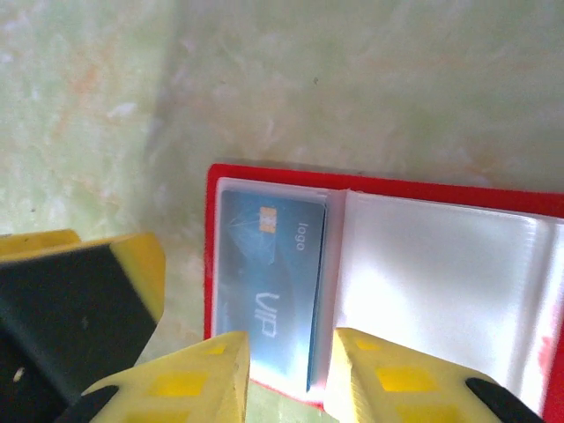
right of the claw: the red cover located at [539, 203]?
yes

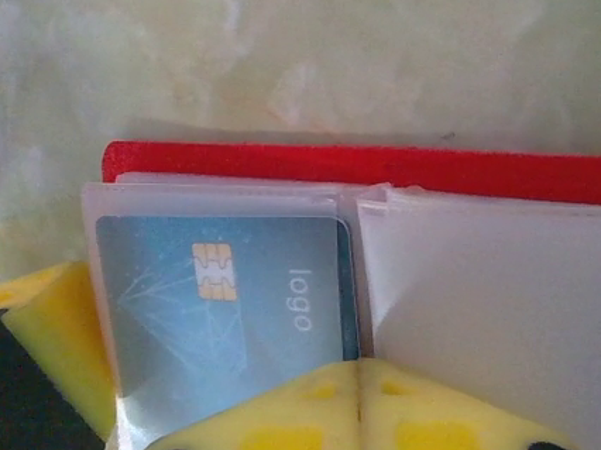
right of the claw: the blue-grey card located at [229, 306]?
no

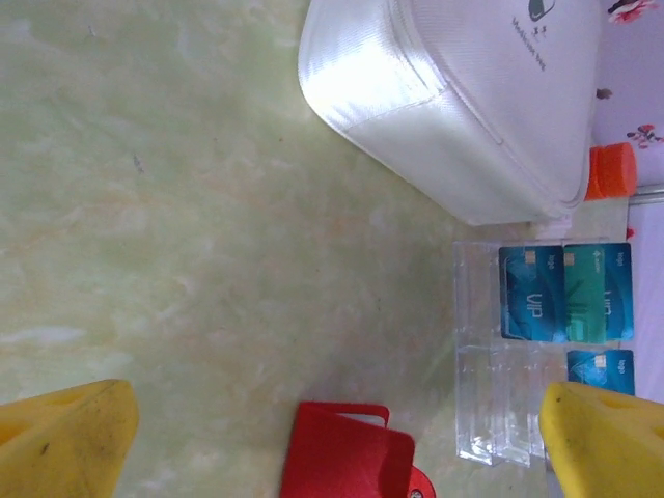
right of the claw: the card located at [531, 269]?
yes

